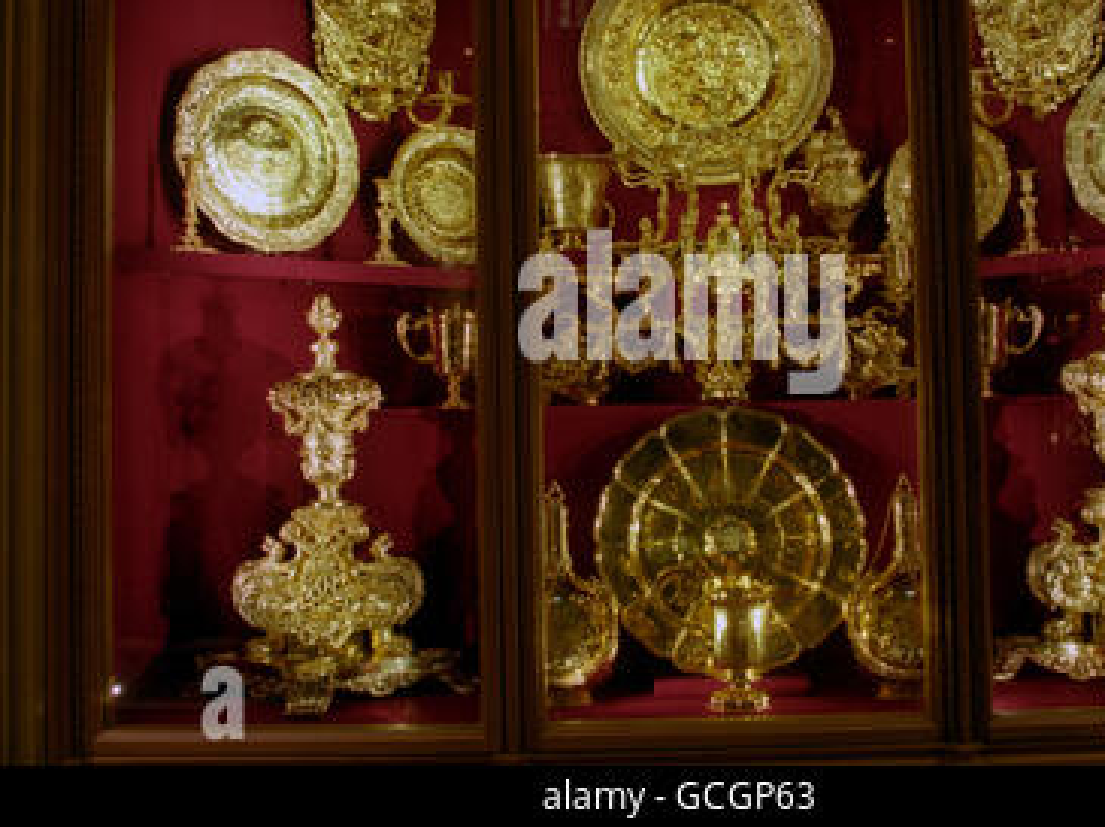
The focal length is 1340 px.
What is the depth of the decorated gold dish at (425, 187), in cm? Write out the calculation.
Opposite edges: (433, 126), (433, 260)
Real size ≈ 20.6 cm
Apparent size = 260 - 126 = 134 px
Distance from the camera = focal length × real size / apparent size = 1340 × 20.6 / 134 = 206.0 cm
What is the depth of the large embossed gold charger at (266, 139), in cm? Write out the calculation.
Opposite edges: (266, 48), (266, 254)
Real size ≈ 33.3 cm
Apparent size = 254 - 48 = 206 px
Distance from the camera = focal length × real size / apparent size = 1340 × 33.3 / 206 = 216.6 cm
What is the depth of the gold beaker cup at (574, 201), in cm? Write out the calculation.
Opposite edges: (574, 154), (574, 248)
Real size ≈ 14.6 cm
Apparent size = 248 - 154 = 94 px
Distance from the camera = focal length × real size / apparent size = 1340 × 14.6 / 94 = 208.1 cm
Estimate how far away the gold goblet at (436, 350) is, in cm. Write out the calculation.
Opposite edges: (453, 302), (452, 410)
Real size ≈ 15.8 cm
Apparent size = √((453 - 452)² + (410 - 302)²) = 108 px
Distance from the camera = focal length × real size / apparent size = 1340 × 15.8 / 108 = 196.0 cm
